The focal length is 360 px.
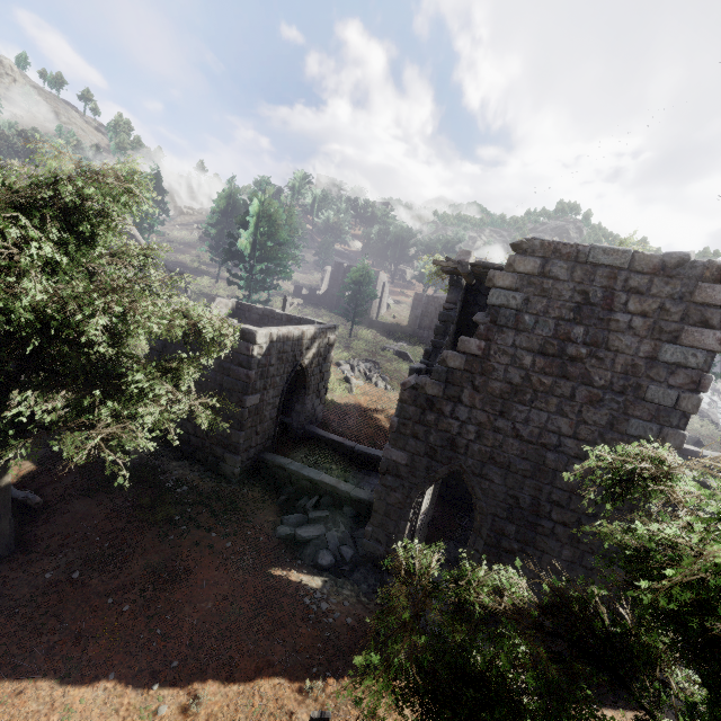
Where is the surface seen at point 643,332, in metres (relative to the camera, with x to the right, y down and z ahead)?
(5.85, -0.57, 7.45)

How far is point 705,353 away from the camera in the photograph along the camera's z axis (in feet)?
23.2

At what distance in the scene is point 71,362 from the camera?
6875 mm

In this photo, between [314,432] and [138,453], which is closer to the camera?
[138,453]

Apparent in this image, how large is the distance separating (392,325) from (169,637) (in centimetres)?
3980

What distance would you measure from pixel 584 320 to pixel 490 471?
4105 millimetres

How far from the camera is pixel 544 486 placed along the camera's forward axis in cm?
848

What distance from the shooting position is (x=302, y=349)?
13.9 meters

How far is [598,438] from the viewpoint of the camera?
7961 mm

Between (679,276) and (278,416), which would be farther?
(278,416)

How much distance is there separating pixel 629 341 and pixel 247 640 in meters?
10.1

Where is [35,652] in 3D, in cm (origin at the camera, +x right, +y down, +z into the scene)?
(-568, 511, 630)

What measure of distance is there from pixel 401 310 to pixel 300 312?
2303 cm

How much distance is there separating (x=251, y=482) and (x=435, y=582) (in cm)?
1008

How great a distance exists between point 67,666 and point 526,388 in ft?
33.8

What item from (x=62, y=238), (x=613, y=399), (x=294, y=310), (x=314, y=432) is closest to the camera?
(x=62, y=238)

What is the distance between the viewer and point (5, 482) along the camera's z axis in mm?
7301

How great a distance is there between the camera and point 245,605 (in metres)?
8.08

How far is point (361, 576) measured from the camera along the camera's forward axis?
10094 millimetres

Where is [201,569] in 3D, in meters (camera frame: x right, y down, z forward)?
(-3.79, 4.97, 8.57)

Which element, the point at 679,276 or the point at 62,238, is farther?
the point at 679,276

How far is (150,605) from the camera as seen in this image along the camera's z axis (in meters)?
7.51

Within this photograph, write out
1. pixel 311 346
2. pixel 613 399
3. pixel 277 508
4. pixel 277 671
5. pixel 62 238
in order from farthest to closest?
pixel 311 346 > pixel 277 508 > pixel 613 399 > pixel 277 671 > pixel 62 238
